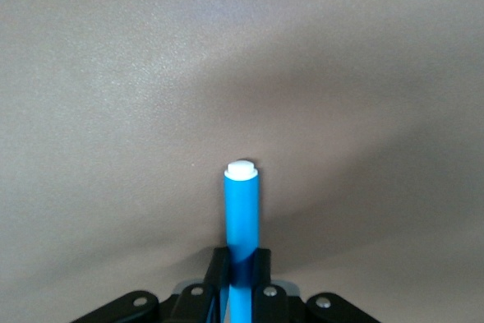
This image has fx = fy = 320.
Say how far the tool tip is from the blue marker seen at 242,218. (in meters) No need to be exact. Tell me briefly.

The separation between the fingertips and the blue marker seen at 242,218 measures 0.03 m.

